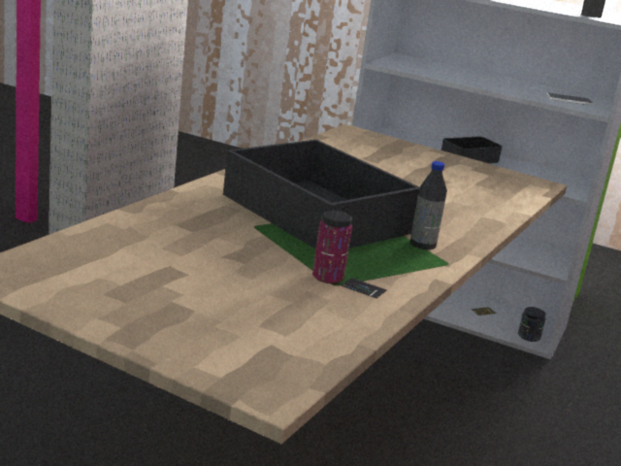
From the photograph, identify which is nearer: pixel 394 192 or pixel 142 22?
pixel 394 192

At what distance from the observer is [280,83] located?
15.924 ft

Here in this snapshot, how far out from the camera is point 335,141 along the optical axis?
2.94 m

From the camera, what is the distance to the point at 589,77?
321.3 centimetres

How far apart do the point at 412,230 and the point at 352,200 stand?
19.7cm

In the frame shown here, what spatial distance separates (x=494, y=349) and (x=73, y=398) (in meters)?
1.48

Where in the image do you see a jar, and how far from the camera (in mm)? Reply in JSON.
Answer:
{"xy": [332, 247], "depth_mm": 1913}

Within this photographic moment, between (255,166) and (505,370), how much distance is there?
137.1cm

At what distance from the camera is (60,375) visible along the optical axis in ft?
9.10

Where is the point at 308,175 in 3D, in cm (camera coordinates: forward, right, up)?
(252.2, -0.7, 15.9)

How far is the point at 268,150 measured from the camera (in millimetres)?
2394

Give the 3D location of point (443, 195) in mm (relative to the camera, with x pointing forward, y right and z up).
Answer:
(2151, 313, 88)

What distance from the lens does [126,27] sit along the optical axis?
3.23 metres

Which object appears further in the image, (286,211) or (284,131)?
(284,131)

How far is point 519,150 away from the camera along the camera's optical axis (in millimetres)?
3396

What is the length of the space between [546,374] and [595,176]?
27.59 inches

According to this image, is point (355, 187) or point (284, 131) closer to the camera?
point (355, 187)

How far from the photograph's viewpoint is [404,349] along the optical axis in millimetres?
3193
